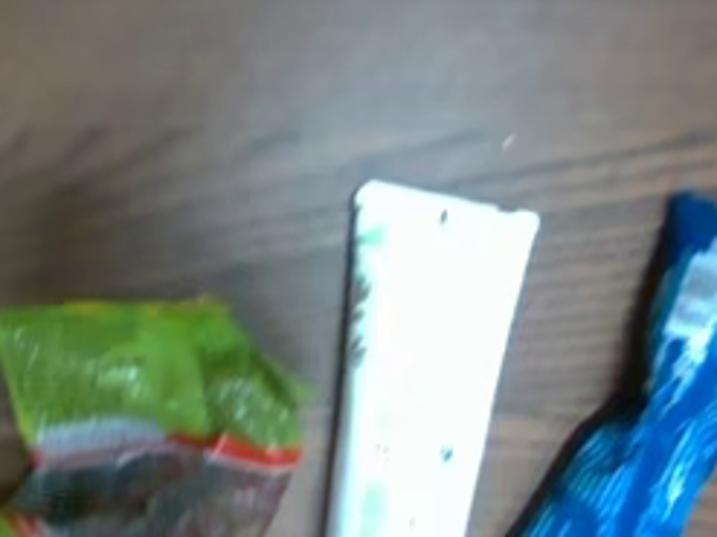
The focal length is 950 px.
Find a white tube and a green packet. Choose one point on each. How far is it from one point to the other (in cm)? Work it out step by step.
White tube: pixel (439, 248), depth ≈ 39.3 cm
Green packet: pixel (155, 407), depth ≈ 35.6 cm
Offset in the image plane ≈ 12.8 cm
Depth offset = 39.3 - 35.6 = 3.7 cm
Distance = sqrt(offset in the image plane^2 + depth offset^2) = sqrt(12.8^2 + 3.7^2) = 13.3 cm
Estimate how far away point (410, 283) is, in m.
0.388
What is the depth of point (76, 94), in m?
0.408
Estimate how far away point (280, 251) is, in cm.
40.7
